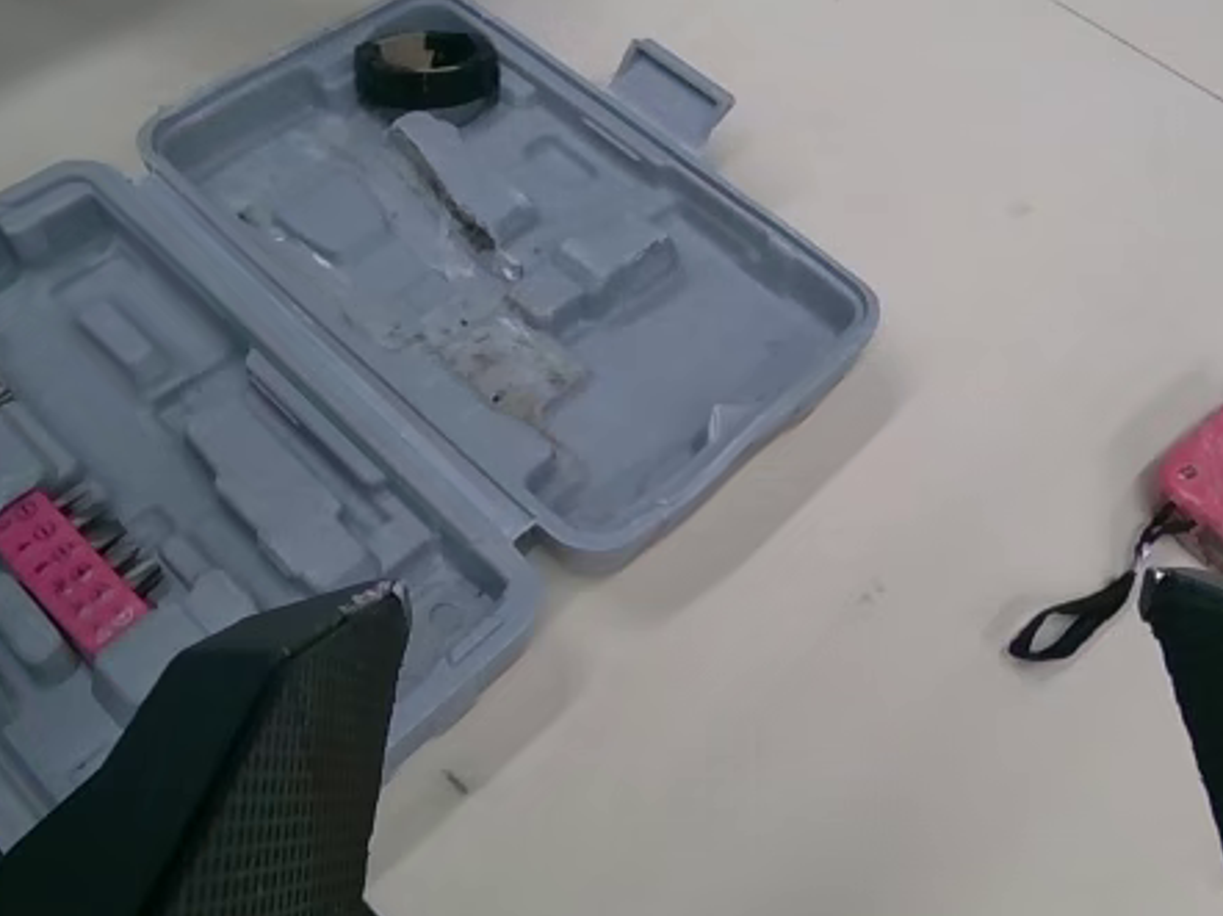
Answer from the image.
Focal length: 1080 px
What depth would a depth sensor at the camera report for the black tape roll, in centimetres? Answer in a sentence. Its depth is about 33.9 cm.
Longest visible extent of the black tape roll, in centimetres? Tell me briefly. around 4.6 cm
